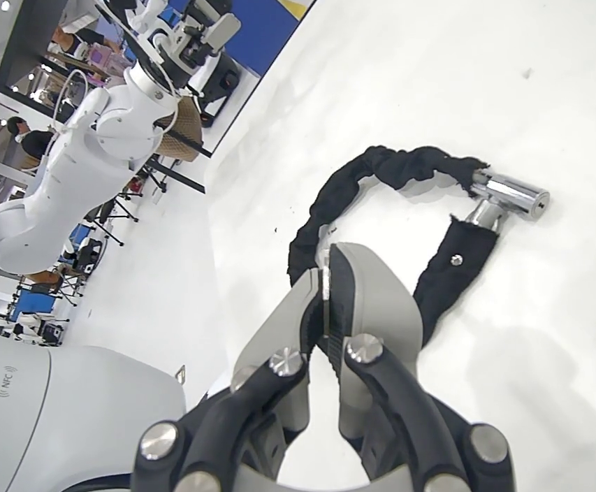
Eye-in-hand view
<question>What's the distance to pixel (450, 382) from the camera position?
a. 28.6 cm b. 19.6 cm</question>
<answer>b. 19.6 cm</answer>
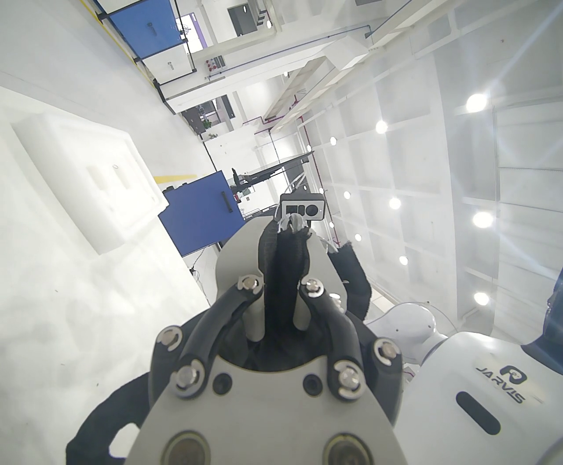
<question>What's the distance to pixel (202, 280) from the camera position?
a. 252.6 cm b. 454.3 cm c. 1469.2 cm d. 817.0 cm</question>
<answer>a. 252.6 cm</answer>
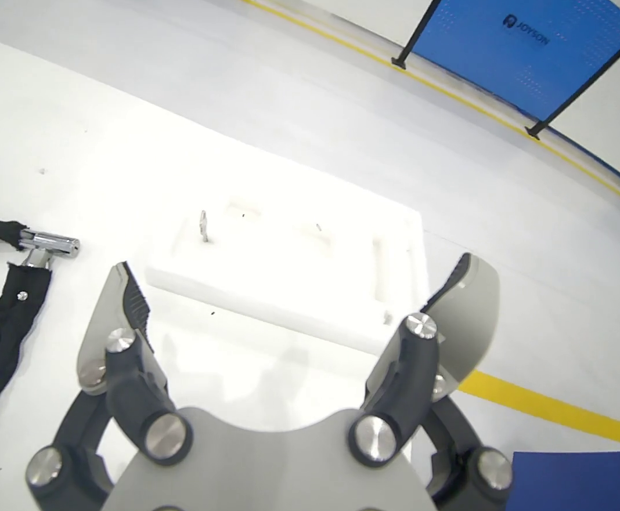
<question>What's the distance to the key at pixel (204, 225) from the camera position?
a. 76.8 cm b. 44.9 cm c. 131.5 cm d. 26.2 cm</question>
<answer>d. 26.2 cm</answer>
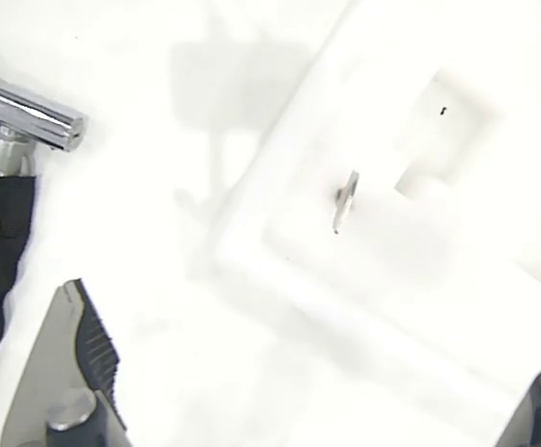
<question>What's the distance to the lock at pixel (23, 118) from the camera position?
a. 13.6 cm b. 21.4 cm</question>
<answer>b. 21.4 cm</answer>
